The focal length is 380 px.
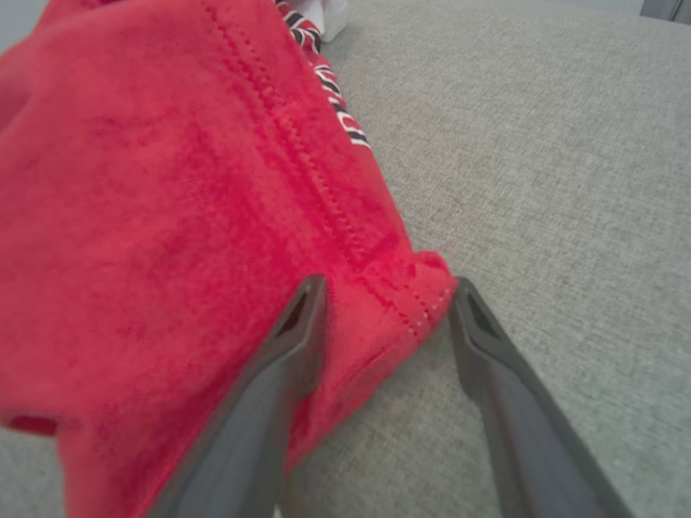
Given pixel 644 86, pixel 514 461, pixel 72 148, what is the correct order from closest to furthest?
pixel 514 461
pixel 72 148
pixel 644 86

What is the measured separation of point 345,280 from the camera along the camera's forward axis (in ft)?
0.357

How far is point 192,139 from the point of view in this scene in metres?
0.104

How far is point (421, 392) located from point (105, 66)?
117 mm

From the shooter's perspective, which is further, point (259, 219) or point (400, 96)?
point (400, 96)

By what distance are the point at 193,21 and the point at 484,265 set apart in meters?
0.108

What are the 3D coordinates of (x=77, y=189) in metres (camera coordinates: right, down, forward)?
(-0.064, -0.017, 0.095)

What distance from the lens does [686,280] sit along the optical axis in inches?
3.82

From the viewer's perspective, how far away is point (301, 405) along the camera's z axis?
0.293ft

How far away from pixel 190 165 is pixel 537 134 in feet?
0.411

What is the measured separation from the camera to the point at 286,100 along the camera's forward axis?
112 millimetres

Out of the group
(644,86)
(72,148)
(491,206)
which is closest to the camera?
(72,148)

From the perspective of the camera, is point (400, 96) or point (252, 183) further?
point (400, 96)

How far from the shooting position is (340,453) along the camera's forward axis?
9.2 centimetres

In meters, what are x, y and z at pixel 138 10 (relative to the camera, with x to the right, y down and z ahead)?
(-0.056, -0.068, 0.104)

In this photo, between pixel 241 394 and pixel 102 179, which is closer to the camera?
pixel 241 394

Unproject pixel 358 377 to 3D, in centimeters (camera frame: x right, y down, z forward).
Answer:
(0.3, 2.9, 9.3)

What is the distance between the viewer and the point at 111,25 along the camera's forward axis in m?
0.102

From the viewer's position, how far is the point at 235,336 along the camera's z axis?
9.6cm

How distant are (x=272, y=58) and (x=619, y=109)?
0.450 ft

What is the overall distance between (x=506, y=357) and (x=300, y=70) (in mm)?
97

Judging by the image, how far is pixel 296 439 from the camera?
0.089 meters

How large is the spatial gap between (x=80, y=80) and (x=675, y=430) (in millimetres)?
166
